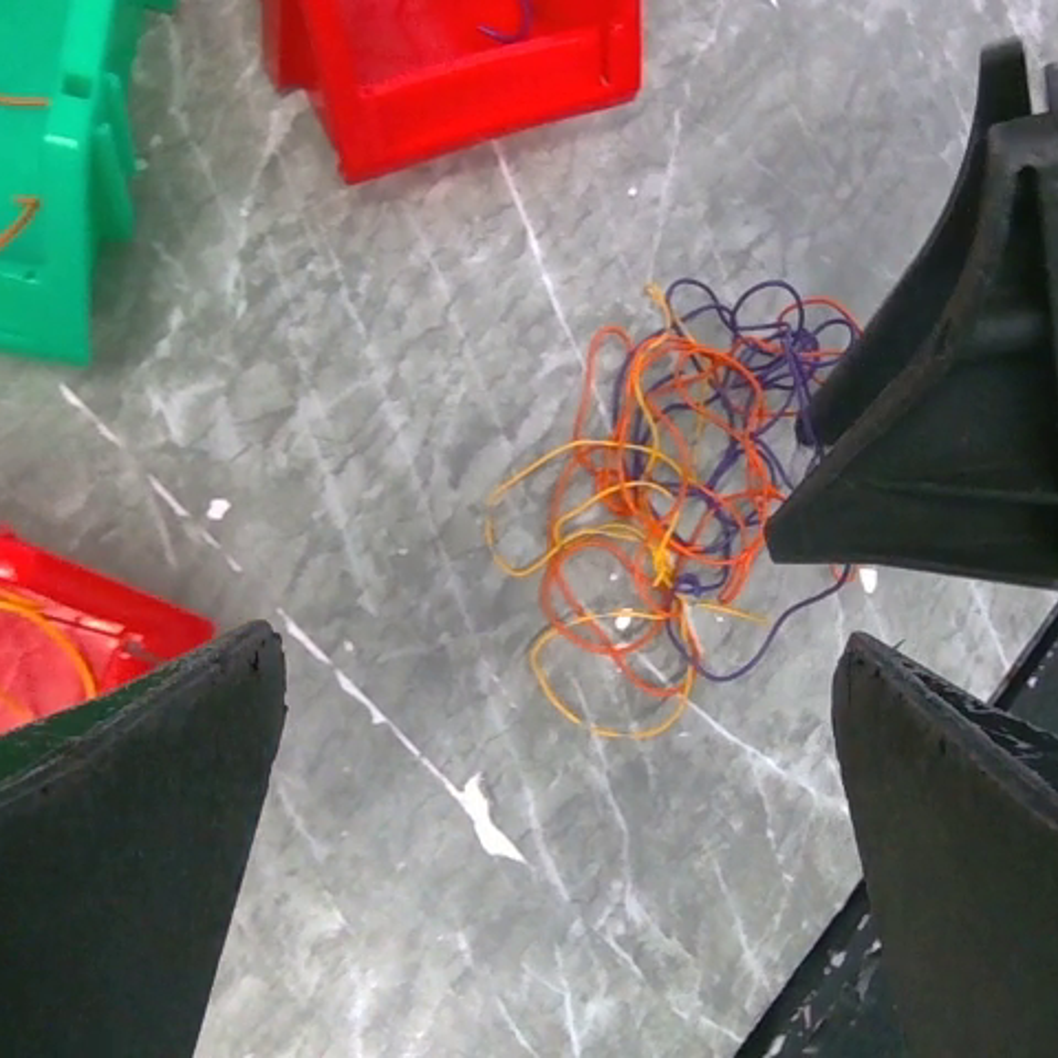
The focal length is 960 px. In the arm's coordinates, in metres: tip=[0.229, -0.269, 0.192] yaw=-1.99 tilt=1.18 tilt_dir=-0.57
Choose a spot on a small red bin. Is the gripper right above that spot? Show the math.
Small red bin: at (382, 45)
Where the gripper would land: (397, 721)
Offset right in the image ≈ -0.023 m
Offset up in the image ≈ 0.247 m
Image right, in the arm's axes = (cos(yaw), sin(yaw)) = (cos(-1.99), sin(-1.99)) = (-0.407, -0.913)
Image up, in the arm's axes = (-sin(yaw), cos(yaw)) = (0.913, -0.407)
Move = offset right × image right + offset up × image up = -0.023 × (-0.407, -0.913) + 0.247 × (0.913, -0.407) = (0.235, -0.080) m
New position = tip + move = (0.229, -0.269) + (0.235, -0.080) = (0.464, -0.349) m
Length of the move = √(0.235² + (-0.080)²) = 0.248 m
Lined up (within 0.02 m)? 0.248 ≥ 0.02, so no
